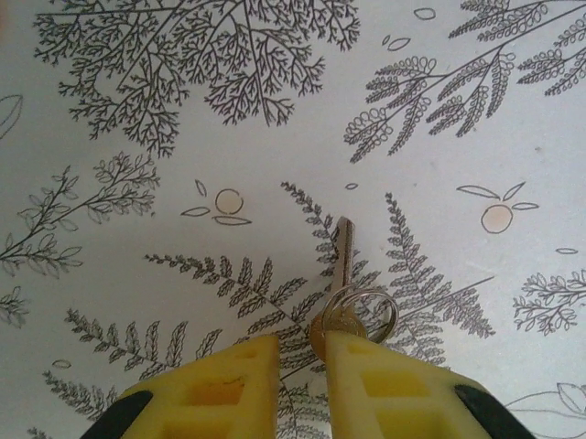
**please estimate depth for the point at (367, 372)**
about 70 mm

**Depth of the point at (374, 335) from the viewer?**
about 100 mm

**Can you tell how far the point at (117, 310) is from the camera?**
about 101 mm

